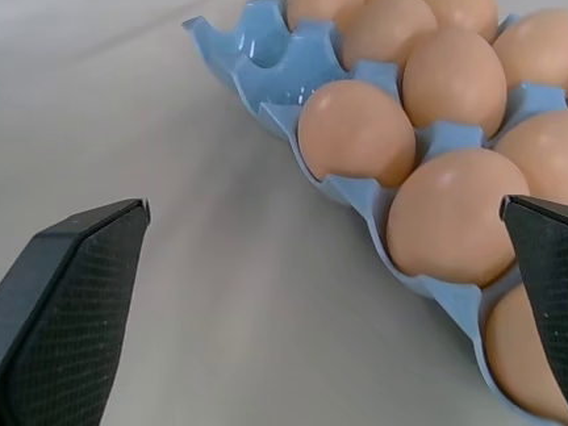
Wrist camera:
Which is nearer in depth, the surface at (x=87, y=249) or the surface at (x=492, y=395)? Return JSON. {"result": "surface at (x=87, y=249)"}
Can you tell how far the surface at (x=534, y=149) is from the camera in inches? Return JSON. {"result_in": 6.7}
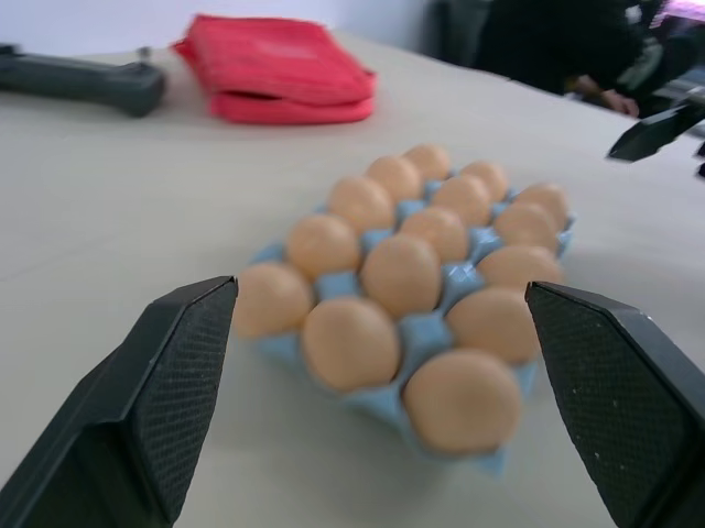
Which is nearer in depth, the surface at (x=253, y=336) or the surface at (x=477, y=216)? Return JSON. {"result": "surface at (x=253, y=336)"}
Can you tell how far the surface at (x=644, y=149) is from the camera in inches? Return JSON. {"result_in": 10.8}
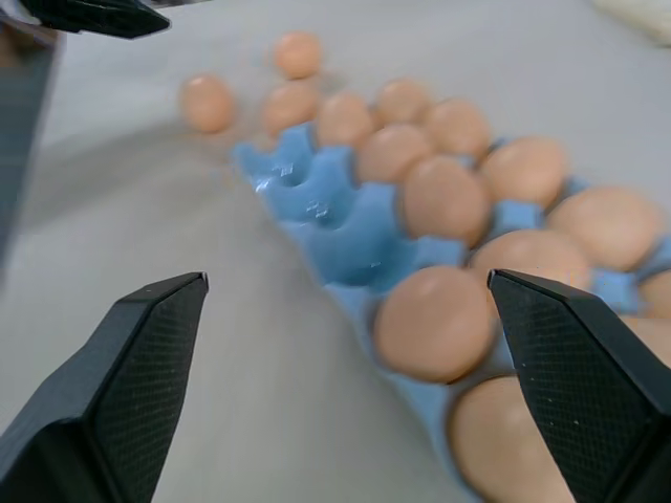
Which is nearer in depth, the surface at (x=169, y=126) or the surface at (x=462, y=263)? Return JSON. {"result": "surface at (x=462, y=263)"}
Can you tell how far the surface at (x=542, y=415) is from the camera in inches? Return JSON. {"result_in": 3.1}
